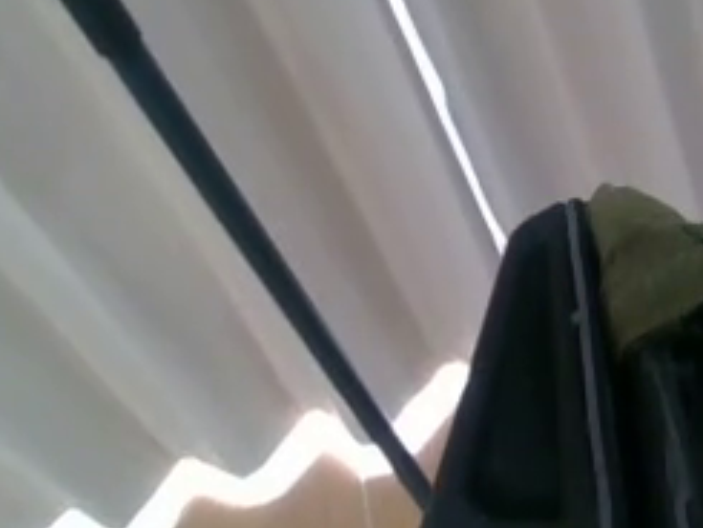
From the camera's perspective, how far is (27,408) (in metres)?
1.164

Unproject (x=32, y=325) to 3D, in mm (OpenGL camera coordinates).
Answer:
(-341, -68, -1096)

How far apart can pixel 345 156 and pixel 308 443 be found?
43.8cm

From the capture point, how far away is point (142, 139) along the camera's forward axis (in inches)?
36.85

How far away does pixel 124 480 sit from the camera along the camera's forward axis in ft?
4.141

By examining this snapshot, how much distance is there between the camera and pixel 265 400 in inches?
47.26

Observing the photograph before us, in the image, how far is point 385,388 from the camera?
1169 millimetres

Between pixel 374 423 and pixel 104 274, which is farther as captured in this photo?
pixel 104 274

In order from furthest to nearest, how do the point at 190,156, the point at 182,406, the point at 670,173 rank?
1. the point at 182,406
2. the point at 670,173
3. the point at 190,156

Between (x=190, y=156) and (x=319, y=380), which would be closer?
(x=190, y=156)

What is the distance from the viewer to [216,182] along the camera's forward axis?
2.090 ft

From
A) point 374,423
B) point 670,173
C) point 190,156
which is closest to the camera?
point 190,156

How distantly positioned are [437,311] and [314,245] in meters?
0.186

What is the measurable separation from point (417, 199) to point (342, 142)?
0.098 metres

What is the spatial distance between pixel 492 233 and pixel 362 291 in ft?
0.544

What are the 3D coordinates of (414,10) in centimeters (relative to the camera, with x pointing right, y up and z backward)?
(5.7, 22.8, -84.3)

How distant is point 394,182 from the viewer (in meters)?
0.982

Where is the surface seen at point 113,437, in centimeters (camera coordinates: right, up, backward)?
(-28.7, -21.5, -121.8)

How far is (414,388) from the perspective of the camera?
1194 millimetres

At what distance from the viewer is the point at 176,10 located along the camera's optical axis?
0.840m

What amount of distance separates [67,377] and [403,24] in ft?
1.925

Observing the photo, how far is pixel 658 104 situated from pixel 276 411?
2.012 feet
